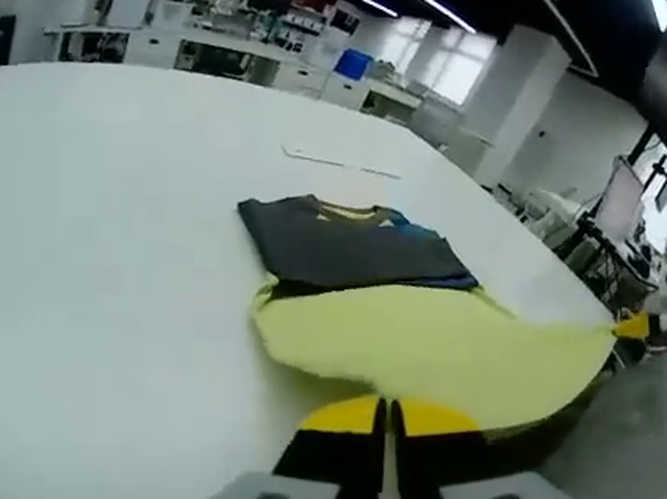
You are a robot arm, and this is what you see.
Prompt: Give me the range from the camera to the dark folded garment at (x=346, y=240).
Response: Approx. 0.438 meters

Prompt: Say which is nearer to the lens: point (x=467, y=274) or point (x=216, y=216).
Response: Point (x=216, y=216)

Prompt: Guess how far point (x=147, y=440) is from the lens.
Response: Approx. 0.169 meters

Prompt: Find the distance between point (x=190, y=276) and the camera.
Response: Approx. 0.302 meters

